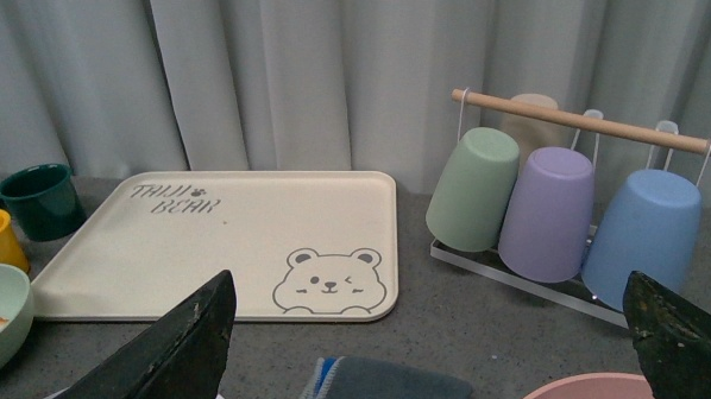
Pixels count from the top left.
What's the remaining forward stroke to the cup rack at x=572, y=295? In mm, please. around 274 mm
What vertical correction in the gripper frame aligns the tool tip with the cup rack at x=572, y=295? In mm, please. down 269 mm
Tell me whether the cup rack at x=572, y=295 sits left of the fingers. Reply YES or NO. NO
